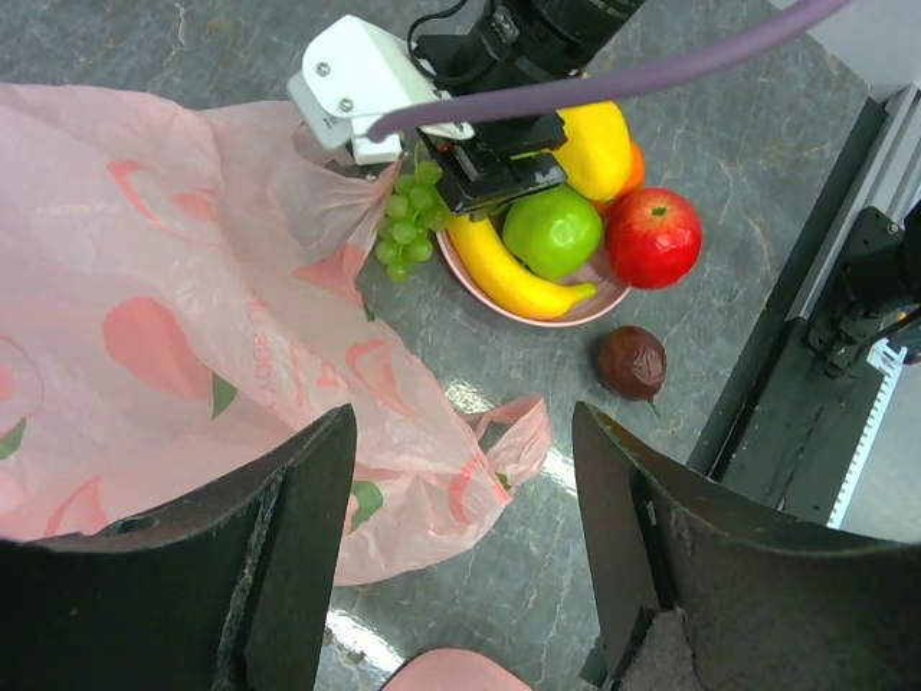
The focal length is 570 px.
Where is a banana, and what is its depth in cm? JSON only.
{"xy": [523, 294], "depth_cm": 45.7}
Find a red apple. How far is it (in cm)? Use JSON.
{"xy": [654, 236], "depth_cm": 43.5}
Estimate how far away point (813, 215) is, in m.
0.611
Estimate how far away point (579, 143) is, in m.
0.411
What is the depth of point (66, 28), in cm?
45.4
